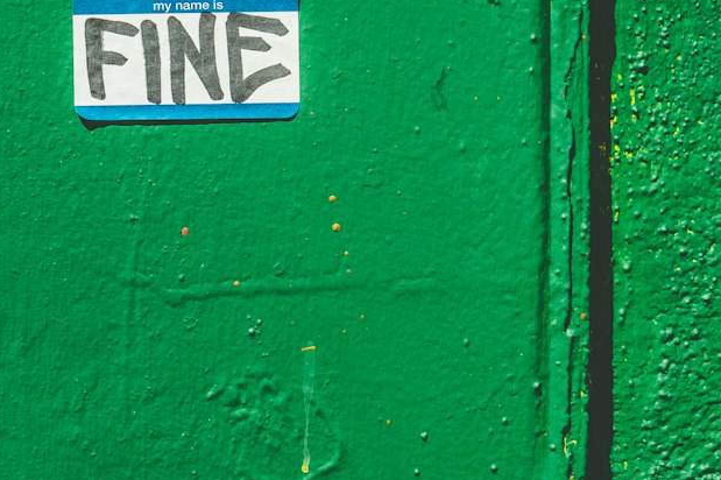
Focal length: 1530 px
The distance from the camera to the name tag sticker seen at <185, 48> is 62 centimeters.
